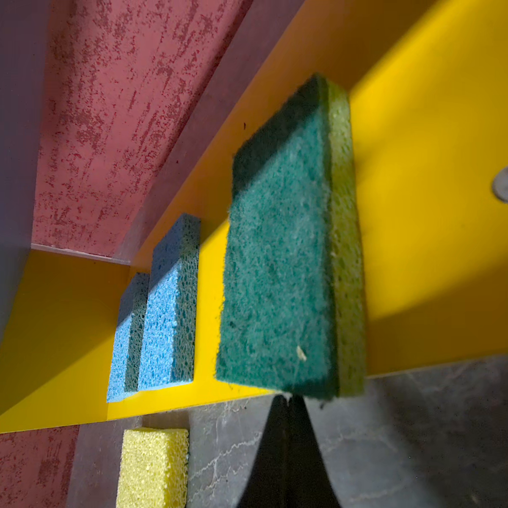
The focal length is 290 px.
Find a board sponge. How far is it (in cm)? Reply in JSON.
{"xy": [293, 314], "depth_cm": 10.0}
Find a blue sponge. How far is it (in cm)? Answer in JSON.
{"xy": [168, 343], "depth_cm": 19.8}
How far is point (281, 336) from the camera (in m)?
0.102
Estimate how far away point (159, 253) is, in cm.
26.0
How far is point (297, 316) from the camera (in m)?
0.098
